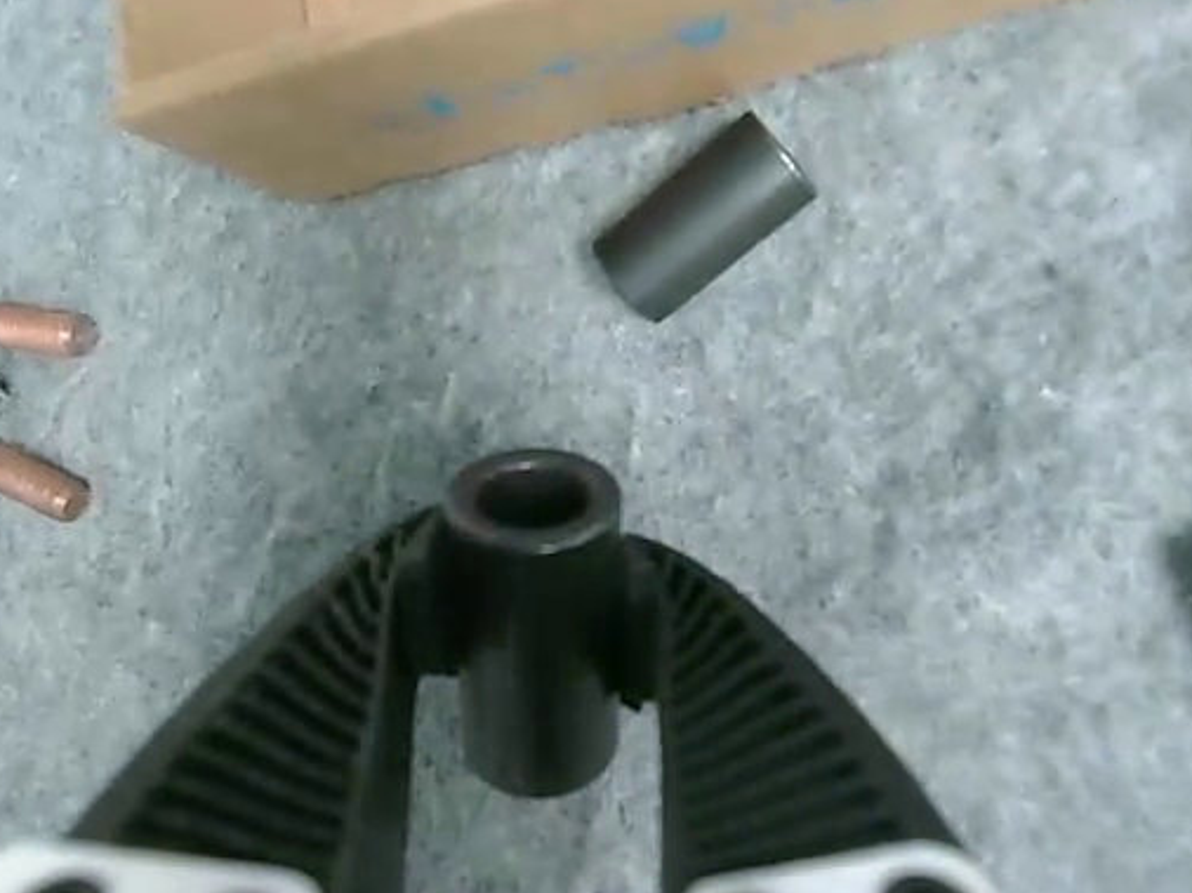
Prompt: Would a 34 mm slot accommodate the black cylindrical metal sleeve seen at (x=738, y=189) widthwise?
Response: Yes.

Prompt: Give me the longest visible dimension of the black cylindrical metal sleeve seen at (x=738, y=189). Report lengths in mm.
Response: 34 mm.

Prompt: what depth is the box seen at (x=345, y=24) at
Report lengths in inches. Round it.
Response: 6 in.

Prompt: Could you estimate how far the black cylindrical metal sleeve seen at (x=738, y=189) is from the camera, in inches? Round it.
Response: 7 in.

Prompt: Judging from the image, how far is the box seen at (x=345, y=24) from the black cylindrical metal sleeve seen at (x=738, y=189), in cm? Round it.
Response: 6 cm.

